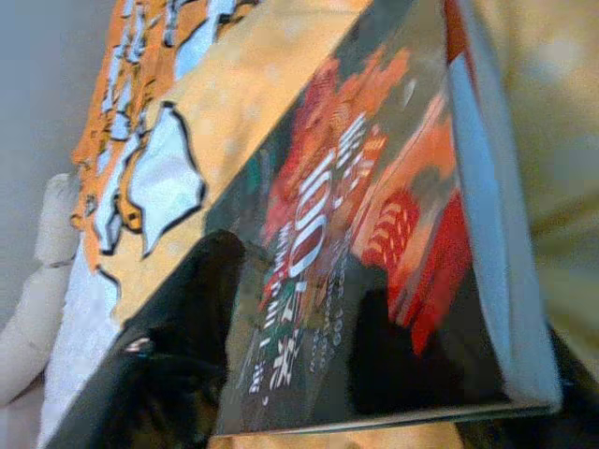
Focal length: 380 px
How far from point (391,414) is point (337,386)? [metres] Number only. 0.020
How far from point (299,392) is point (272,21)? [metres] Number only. 0.199
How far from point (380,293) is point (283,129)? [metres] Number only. 0.125
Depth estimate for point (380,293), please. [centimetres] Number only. 8.4
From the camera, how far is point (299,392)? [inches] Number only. 4.1
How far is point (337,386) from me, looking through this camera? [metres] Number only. 0.088
